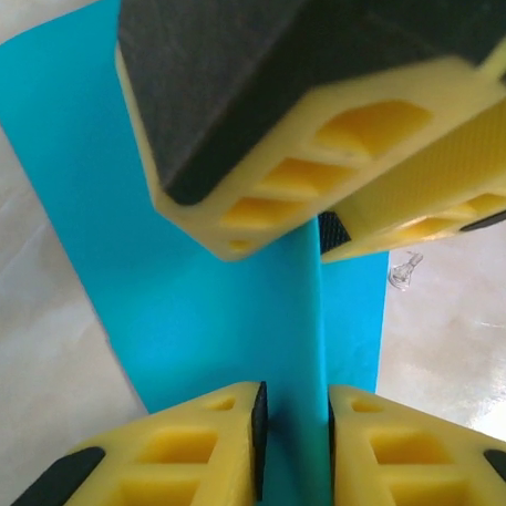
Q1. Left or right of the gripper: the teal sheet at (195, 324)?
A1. left

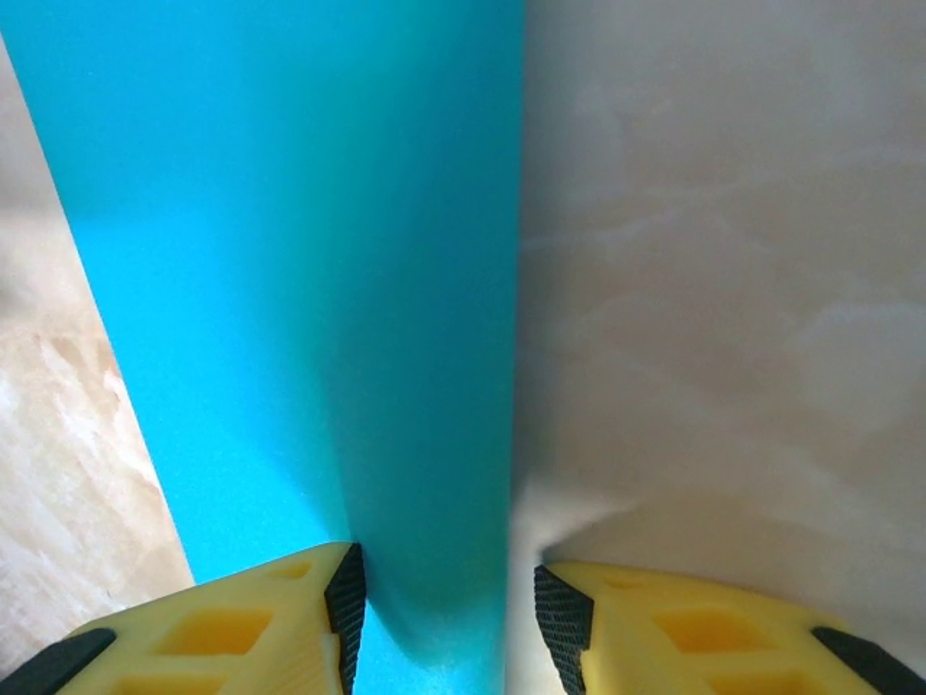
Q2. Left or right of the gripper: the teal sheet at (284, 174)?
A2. left

